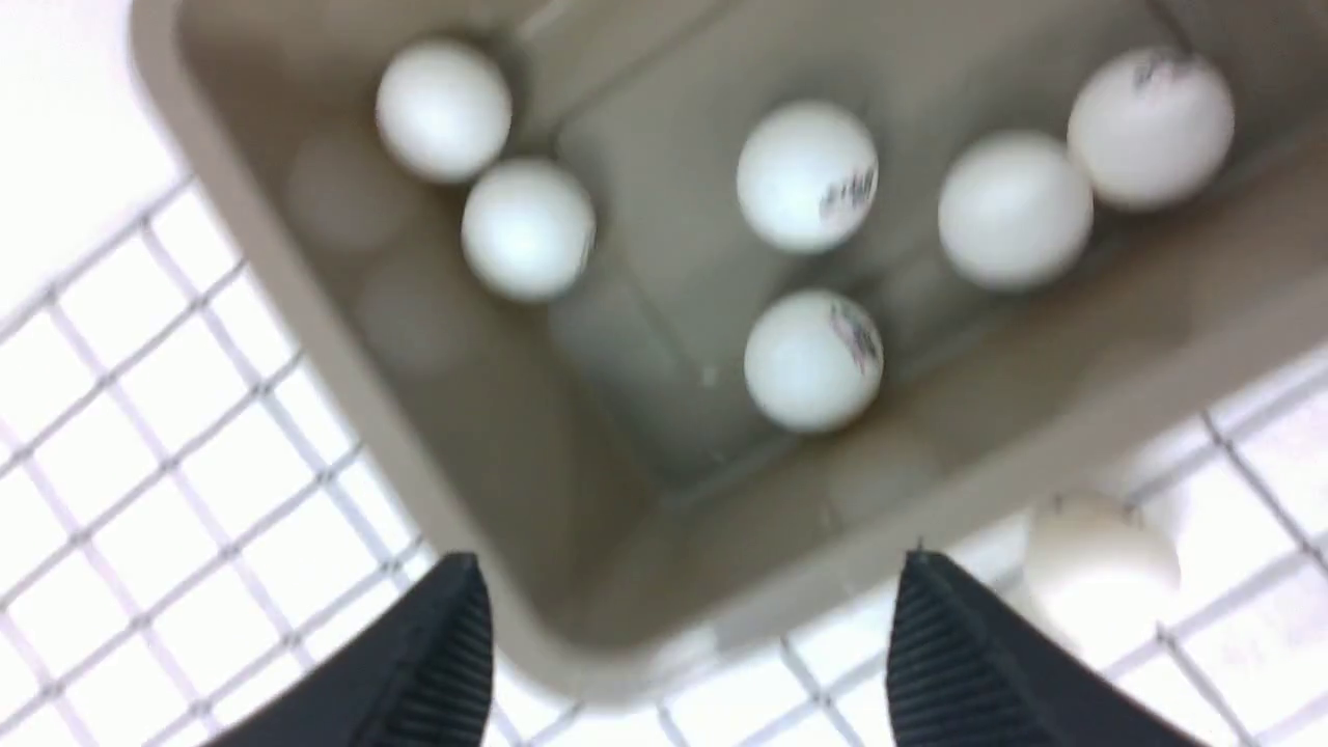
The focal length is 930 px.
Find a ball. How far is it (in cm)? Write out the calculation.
Location: (809, 151)
Endpoints: (807, 102), (807, 253)
Size in pixels = 253 − 102 = 151 px
True size ≈ 4.1 cm
Depth = focal length × true size ÷ size in pixels = 930 × 4.1 ÷ 151 = 25.3 cm
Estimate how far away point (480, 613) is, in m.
0.111
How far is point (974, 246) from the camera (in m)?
0.250
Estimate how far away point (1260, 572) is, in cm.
26.4
